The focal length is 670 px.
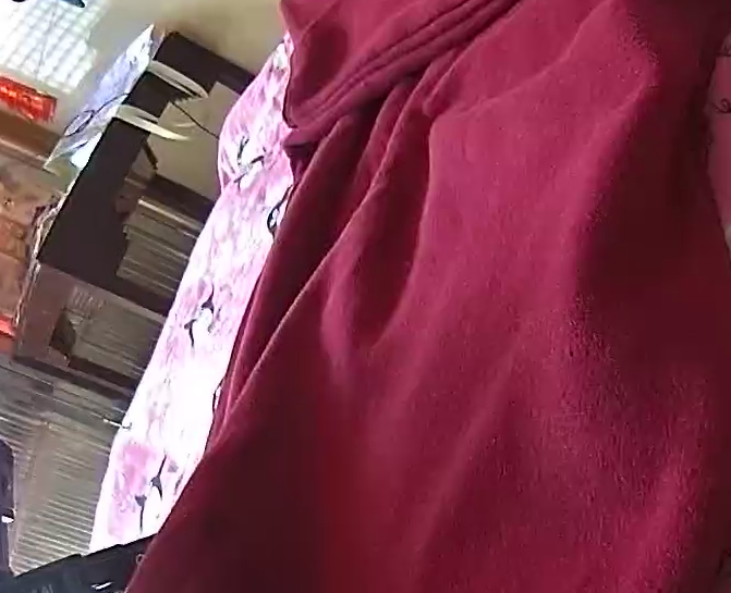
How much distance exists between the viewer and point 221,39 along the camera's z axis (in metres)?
1.945

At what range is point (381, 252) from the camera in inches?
10.10

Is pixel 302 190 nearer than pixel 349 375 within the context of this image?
No

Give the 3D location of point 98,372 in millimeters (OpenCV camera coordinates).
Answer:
(-969, 225, 2306)

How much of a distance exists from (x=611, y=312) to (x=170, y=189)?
2.719m

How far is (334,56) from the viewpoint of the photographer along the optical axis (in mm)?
425

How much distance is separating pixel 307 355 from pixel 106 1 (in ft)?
6.697

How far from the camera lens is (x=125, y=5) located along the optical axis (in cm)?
187.0

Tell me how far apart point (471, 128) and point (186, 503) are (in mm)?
166

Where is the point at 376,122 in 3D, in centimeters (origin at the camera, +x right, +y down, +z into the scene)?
(0.4, -9.8, 36.8)

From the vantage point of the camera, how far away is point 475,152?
234 mm

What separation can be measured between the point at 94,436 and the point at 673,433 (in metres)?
2.571

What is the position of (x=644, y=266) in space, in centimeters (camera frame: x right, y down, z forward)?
(5.6, -0.8, 12.9)

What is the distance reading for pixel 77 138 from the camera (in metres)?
1.858

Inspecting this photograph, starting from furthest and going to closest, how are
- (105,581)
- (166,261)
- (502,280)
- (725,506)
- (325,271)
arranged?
1. (166,261)
2. (325,271)
3. (105,581)
4. (502,280)
5. (725,506)

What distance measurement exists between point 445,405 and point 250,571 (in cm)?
8.1

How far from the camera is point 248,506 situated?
208 millimetres

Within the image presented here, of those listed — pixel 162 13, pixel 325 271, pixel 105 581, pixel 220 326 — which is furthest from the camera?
pixel 162 13

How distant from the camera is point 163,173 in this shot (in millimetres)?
2630

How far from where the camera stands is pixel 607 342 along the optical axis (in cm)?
12.3

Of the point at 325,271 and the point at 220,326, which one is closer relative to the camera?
the point at 325,271

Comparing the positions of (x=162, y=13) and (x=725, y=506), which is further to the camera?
(x=162, y=13)

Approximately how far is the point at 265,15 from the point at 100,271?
2.772ft
